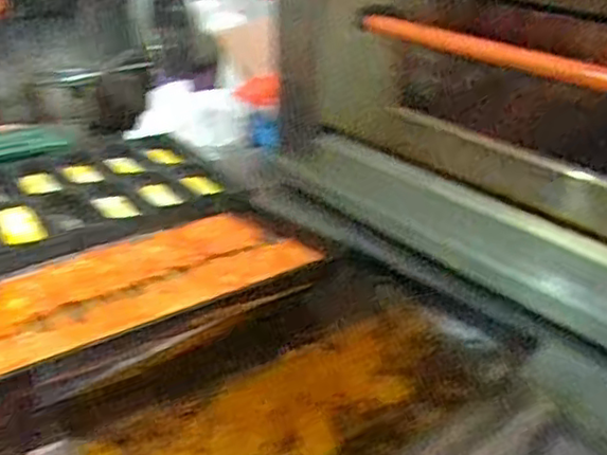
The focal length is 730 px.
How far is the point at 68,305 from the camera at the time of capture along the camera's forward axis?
1098 mm

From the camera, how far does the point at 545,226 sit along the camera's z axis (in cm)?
121.8

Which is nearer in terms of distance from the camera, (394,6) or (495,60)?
(495,60)

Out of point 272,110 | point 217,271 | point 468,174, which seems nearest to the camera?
point 217,271

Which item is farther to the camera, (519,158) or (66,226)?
(66,226)

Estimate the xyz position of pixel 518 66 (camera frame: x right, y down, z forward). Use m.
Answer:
(0.332, -0.250, 1.139)

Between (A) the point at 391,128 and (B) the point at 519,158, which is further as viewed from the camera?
(A) the point at 391,128

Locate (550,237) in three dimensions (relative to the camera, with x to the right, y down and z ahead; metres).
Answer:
(0.405, 0.017, 1.212)

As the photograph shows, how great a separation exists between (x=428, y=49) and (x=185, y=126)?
2.840 ft

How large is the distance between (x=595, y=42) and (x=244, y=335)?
65.8 cm

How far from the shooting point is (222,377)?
1.07m

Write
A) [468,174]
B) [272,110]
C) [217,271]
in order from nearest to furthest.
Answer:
[217,271]
[468,174]
[272,110]

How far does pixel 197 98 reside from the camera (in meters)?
1.96

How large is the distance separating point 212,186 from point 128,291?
1.409ft

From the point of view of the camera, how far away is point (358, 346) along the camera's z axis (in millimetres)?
1068

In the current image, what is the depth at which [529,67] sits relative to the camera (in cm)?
112.1

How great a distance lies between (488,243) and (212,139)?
90.0 cm

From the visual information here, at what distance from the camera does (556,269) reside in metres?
1.22

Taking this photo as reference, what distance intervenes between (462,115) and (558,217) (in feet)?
0.78

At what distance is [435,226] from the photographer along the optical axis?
4.566 feet

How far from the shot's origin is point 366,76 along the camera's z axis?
4.550ft

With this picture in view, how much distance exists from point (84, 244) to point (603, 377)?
2.952ft

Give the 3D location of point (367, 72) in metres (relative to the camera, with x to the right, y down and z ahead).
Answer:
(0.120, -0.294, 1.383)
